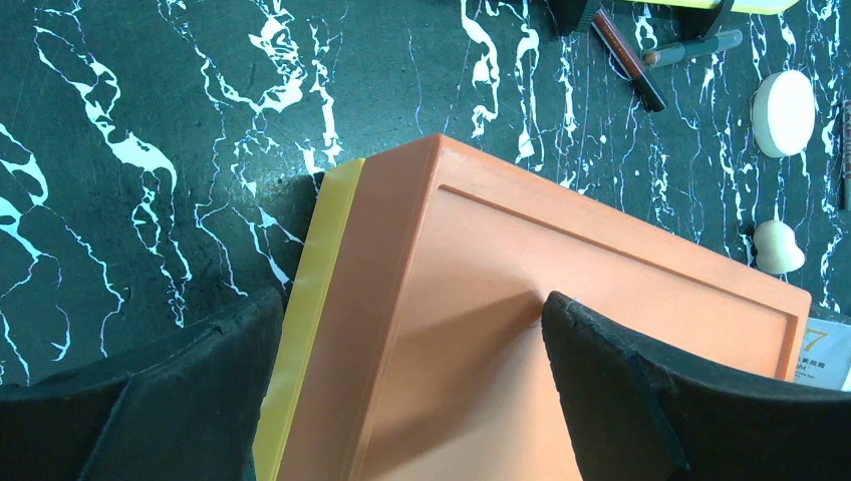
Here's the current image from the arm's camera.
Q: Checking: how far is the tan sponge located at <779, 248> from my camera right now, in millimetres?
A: I'd estimate 428 mm.
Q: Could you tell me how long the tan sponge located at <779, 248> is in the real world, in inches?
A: 2.1 in end to end.
